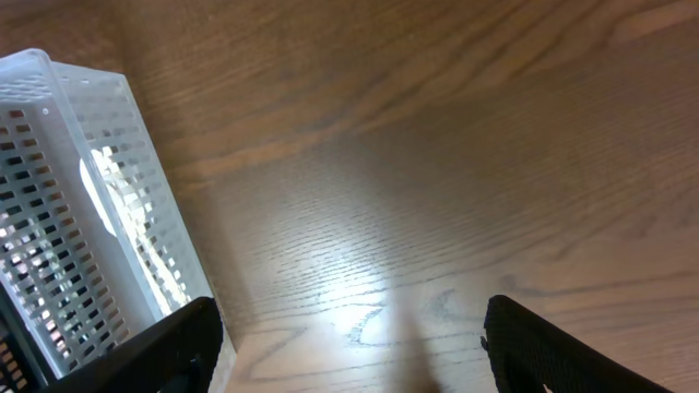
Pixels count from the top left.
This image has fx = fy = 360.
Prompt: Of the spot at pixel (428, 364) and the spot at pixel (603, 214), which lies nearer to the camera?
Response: The spot at pixel (603, 214)

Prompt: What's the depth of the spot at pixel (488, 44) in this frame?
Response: 292 millimeters

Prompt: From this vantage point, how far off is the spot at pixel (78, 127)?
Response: 252 millimeters

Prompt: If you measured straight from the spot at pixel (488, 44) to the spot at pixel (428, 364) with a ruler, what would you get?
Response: 327 millimeters

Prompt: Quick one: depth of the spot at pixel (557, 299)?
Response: 354 millimeters

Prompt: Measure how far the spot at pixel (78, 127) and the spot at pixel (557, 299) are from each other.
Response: 446 millimeters

